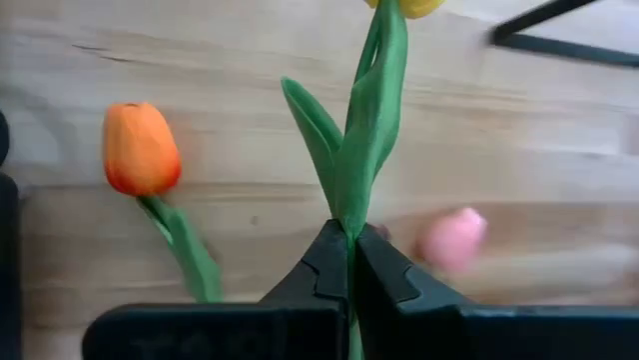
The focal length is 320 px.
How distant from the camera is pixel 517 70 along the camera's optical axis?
251 millimetres

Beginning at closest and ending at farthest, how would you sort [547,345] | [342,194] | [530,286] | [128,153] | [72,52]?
[547,345] → [342,194] → [128,153] → [72,52] → [530,286]

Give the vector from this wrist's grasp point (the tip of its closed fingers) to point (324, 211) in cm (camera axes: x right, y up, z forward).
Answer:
(-0.8, 0.0, 10.2)

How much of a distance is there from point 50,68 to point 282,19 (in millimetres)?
124

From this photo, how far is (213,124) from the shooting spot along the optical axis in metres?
0.19

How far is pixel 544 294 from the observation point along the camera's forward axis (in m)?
0.28

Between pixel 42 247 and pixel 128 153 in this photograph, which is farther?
pixel 42 247

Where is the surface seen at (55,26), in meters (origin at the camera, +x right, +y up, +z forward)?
(-0.133, 0.078, 0.160)

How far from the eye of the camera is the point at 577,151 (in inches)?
11.03

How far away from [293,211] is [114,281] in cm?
10.7

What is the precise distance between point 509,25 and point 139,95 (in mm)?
244

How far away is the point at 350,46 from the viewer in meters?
0.21

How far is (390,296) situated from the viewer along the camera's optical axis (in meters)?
0.06

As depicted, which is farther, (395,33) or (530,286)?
(530,286)

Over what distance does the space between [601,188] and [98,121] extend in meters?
0.40

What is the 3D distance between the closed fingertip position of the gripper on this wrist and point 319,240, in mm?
23

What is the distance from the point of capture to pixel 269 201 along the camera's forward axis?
0.20 metres

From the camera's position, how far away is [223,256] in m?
0.19

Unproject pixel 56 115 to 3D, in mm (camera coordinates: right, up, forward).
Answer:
(-135, 34, 163)

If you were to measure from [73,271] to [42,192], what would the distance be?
44 millimetres

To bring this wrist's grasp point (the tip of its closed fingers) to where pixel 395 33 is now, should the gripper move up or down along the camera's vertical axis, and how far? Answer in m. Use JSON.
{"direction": "up", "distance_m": 0.070}

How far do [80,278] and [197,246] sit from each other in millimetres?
62

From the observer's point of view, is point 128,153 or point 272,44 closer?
point 128,153

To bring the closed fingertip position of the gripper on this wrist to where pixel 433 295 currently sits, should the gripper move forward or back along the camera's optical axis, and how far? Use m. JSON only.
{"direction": "back", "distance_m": 0.048}

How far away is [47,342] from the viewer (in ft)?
0.56

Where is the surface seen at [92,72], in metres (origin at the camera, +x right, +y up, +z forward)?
(-0.119, 0.057, 0.166)

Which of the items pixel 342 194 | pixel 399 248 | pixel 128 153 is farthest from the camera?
pixel 399 248
